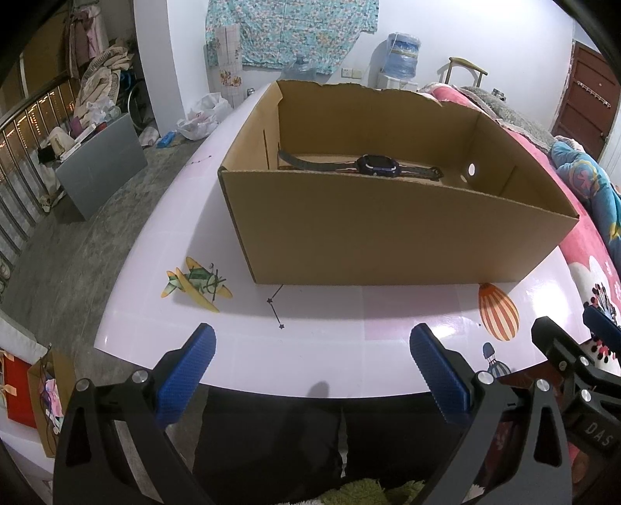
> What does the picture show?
It shows a gripper's view of a watch and a cardboard box on a white table in a home.
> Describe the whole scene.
A cardboard box with a dark wristwatch resting on it or inside it stands on a glossy white table decorated with printed pictures. Behind it are a bed with colorful bedding, a water jug and a wooden door, with a railing and piled clothes on the left. Dark gripper fingers with blue pads reach in from the bottom of the view.
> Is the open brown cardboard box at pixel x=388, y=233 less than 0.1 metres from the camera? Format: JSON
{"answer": false}
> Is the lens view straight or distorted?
Distorted, with a wide-angle curve
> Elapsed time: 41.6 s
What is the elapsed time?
41.6 s
